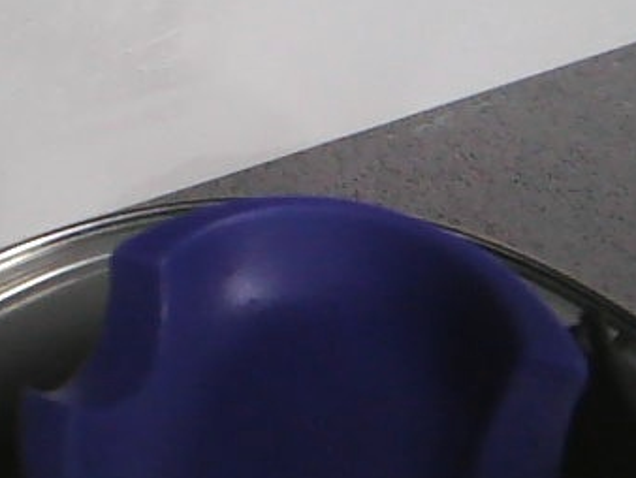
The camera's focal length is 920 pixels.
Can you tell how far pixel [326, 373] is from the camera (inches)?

4

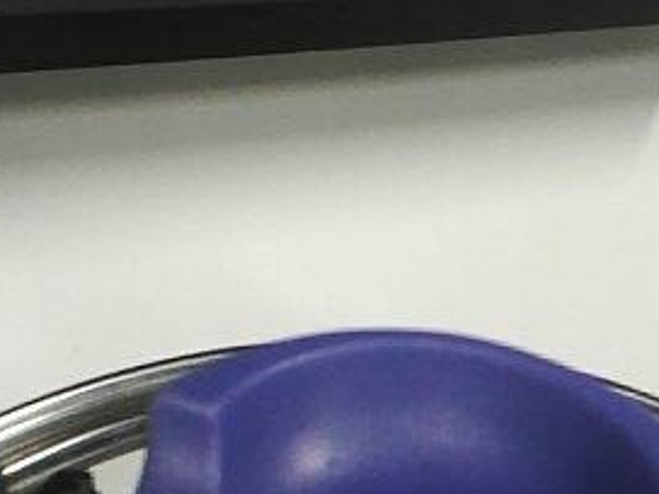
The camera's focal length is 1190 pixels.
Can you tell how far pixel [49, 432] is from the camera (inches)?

7

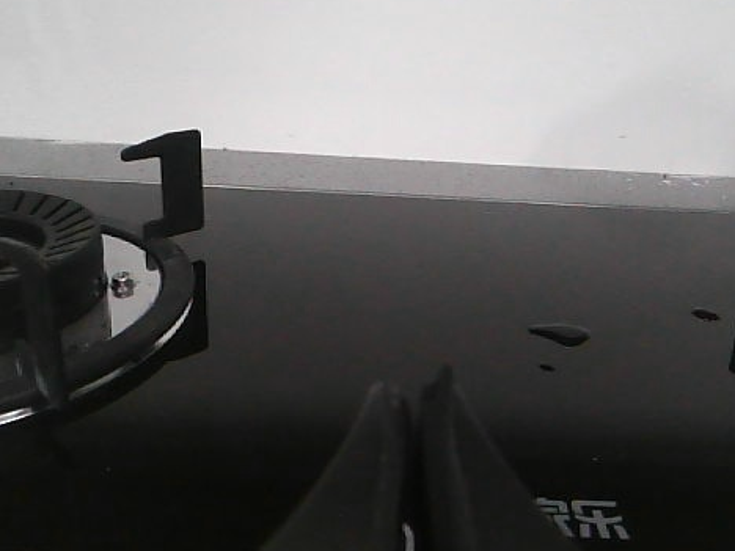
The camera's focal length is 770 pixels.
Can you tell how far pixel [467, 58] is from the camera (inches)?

21

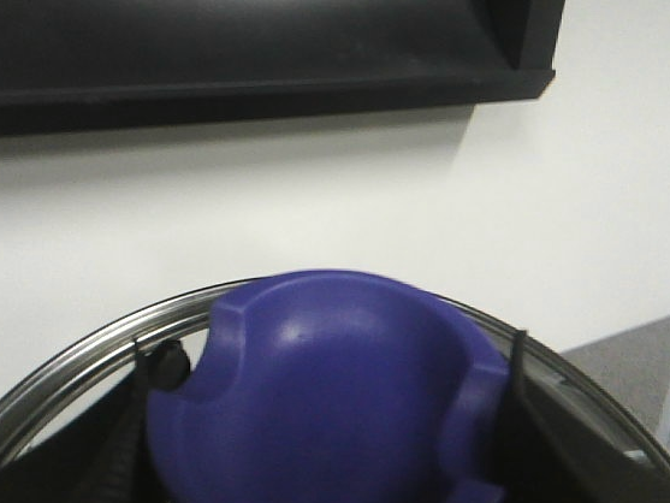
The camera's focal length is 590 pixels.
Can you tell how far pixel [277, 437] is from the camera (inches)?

4

